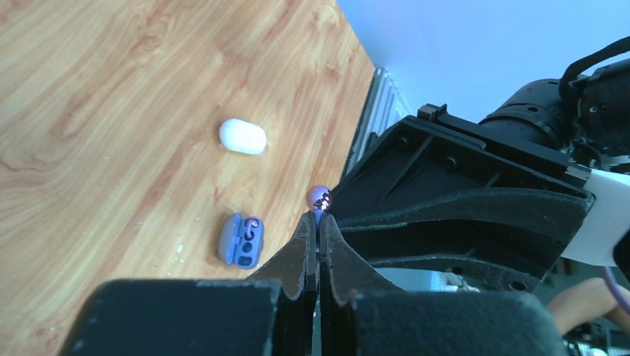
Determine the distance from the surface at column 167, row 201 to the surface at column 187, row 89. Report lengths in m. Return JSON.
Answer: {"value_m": 0.133}
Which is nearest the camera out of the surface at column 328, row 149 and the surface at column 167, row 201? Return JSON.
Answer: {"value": "surface at column 167, row 201"}
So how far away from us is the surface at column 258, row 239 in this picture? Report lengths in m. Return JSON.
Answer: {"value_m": 0.390}
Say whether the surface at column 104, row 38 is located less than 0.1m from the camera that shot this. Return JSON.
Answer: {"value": false}
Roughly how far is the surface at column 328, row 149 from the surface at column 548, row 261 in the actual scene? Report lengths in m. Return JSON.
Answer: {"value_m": 0.441}
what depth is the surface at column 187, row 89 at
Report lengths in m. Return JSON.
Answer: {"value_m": 0.373}
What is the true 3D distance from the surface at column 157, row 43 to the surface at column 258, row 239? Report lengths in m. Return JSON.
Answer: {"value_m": 0.249}
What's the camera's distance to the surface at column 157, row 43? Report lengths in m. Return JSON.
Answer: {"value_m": 0.350}
